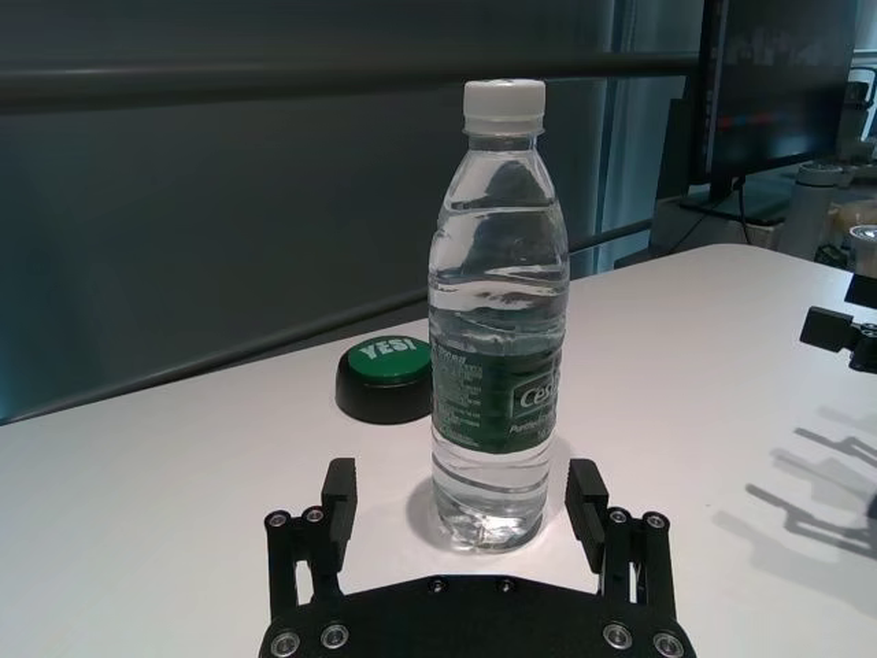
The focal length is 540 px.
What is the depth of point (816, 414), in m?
0.372
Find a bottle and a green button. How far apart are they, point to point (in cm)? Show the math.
Bottle: pixel (500, 252), depth: about 21.0 cm
Green button: pixel (388, 359), depth: about 38.0 cm
Difference across the image: about 7.8 cm
Depth difference = 38.0 - 21.0 = 17.0 cm
Total distance = sqrt(difference across the image^2 + depth difference^2) = sqrt(7.8^2 + 17.0^2) = 18.7 cm
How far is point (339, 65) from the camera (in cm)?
64.6
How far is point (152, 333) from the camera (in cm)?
80.2
